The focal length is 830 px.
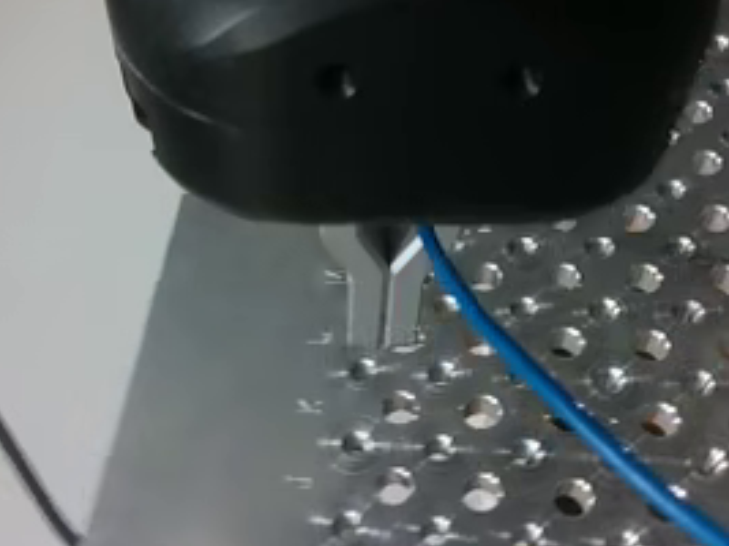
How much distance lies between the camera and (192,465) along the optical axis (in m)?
0.20

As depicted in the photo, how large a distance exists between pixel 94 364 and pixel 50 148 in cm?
9.0

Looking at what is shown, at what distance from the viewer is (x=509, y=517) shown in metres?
0.19

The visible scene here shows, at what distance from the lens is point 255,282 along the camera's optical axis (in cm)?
23.1

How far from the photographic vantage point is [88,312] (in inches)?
9.23

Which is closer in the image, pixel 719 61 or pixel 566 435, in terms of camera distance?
pixel 566 435

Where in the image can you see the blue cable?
(580, 424)

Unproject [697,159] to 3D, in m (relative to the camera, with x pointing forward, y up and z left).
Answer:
(0.243, 0.032, -0.095)

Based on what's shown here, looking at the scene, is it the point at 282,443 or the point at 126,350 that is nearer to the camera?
the point at 282,443

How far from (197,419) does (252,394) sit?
0.049 ft

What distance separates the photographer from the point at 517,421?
0.20 metres

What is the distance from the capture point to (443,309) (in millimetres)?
222

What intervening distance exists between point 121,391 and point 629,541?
130 mm

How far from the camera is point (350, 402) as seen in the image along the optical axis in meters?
0.21

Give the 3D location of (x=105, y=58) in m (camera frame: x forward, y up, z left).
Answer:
(0.301, 0.078, 0.095)

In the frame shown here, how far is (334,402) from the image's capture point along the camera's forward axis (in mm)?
207

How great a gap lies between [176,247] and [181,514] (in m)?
0.08

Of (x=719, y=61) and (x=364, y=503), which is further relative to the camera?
(x=719, y=61)
